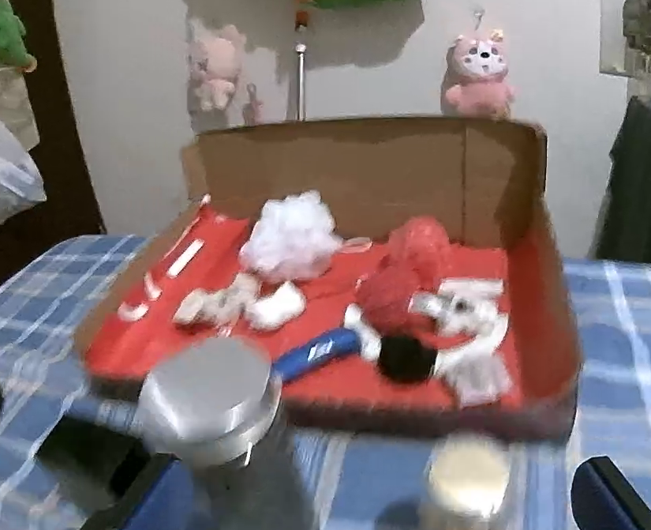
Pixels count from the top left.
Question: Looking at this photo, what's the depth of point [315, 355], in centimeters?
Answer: 35.4 cm.

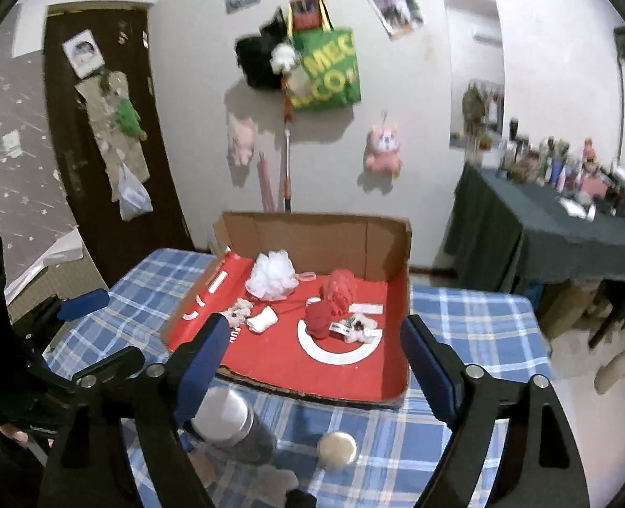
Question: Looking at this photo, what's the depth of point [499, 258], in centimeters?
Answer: 69.2 cm.

